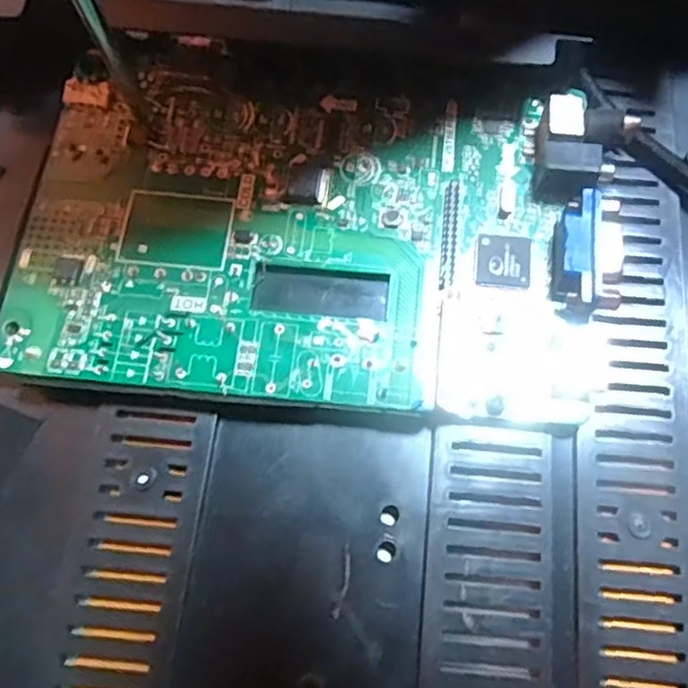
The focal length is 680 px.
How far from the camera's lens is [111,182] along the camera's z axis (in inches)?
7.28

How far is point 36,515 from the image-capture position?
16.6 centimetres

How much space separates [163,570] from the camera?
0.16 metres

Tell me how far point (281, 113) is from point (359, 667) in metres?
0.14

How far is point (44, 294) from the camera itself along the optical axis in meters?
0.18

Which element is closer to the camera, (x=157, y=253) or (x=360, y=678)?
(x=360, y=678)

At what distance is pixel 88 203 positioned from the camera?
0.601ft

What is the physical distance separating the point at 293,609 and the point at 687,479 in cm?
9.9

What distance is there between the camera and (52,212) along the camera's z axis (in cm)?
18.3

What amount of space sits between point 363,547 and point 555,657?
1.94 inches

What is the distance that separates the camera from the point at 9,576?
162 millimetres

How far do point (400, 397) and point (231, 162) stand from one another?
7.9 cm

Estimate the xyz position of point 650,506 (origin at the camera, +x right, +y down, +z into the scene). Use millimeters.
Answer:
(74, 39, 162)

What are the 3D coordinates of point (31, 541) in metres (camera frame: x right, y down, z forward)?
(-0.072, 0.045, 0.164)

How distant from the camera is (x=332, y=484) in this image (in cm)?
16.9

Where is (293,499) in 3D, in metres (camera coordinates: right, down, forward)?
(-0.012, 0.037, 0.168)

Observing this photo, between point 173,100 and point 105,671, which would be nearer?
point 105,671

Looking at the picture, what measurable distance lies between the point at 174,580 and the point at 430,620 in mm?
59

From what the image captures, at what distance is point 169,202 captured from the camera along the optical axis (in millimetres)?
183

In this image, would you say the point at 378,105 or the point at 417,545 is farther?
the point at 378,105

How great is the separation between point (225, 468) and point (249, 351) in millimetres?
29
